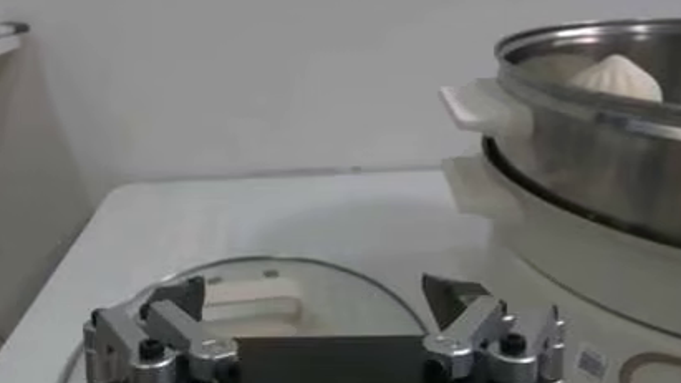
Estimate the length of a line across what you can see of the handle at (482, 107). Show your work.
True span ~ 5.0 cm
Edge pixels: (446, 107), (526, 107)
Span in the image = 526 - 446 = 80 px
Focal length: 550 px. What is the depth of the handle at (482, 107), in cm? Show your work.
Distance from the camera = focal length * true span / span in the image = 550 * 5.0 / 80 = 34.4 cm
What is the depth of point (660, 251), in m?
0.28
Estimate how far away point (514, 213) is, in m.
0.35
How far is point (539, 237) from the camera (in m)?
0.35
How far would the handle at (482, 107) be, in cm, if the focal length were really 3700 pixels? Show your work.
Distance from the camera = focal length * true span / span in the image = 3700 * 5.0 / 80 = 231.2 cm
